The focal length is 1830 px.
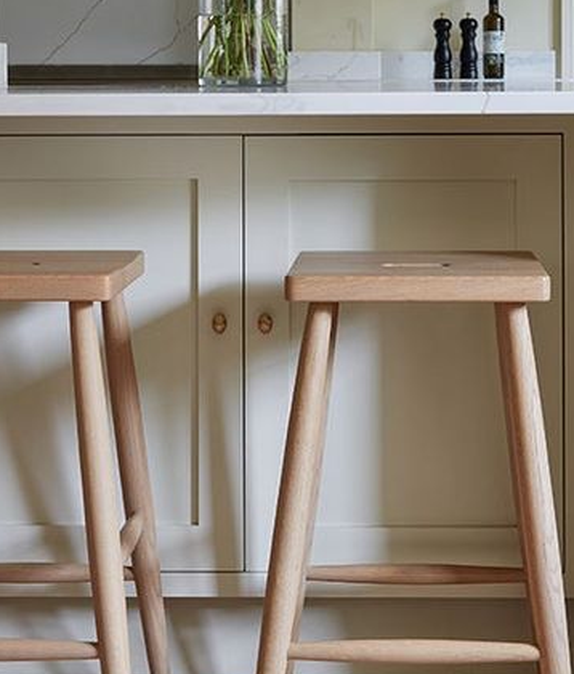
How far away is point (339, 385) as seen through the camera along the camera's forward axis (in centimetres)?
299

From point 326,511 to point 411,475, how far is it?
151 mm

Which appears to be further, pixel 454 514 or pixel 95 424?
pixel 454 514

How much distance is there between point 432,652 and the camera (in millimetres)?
2488

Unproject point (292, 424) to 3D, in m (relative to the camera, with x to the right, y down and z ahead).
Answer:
(0.01, 0.12, 2.49)

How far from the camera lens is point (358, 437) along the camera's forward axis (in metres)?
2.99

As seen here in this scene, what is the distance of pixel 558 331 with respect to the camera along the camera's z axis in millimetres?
2951

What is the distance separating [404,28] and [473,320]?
11.8 feet

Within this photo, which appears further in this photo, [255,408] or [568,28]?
[568,28]

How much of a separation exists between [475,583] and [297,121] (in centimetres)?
79

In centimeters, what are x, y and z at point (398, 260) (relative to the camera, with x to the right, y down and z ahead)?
(17, -11, 272)

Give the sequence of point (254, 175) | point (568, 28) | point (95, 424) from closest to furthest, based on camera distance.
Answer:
point (95, 424) < point (254, 175) < point (568, 28)

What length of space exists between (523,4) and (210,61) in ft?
11.5

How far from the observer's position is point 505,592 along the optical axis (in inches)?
116

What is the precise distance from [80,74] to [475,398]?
3.33 meters

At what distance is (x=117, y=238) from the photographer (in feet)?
9.82

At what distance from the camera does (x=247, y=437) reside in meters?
2.99

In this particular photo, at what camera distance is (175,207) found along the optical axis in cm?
298

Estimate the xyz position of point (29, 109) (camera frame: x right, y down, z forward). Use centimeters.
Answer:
(-36, -32, 264)

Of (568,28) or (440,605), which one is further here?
(568,28)

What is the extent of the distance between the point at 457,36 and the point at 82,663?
12.2ft

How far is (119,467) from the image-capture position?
9.67 ft

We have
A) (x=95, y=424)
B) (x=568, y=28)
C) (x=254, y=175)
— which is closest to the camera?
(x=95, y=424)
